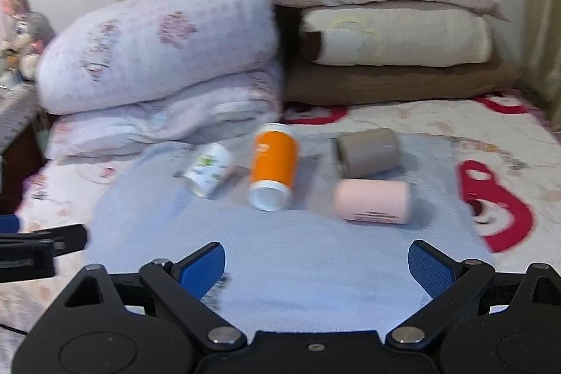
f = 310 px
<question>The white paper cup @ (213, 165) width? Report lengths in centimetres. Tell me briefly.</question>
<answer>Edge to edge, the white paper cup @ (213, 165) spans 6.2cm.</answer>
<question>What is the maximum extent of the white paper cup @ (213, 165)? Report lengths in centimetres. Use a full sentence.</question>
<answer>Based on the photo, the length of the white paper cup @ (213, 165) is estimated at 9.1cm.</answer>
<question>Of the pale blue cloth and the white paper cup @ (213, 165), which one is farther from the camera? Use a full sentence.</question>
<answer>Of the white paper cup @ (213, 165) and the pale blue cloth, the one sitting further away is the white paper cup.</answer>
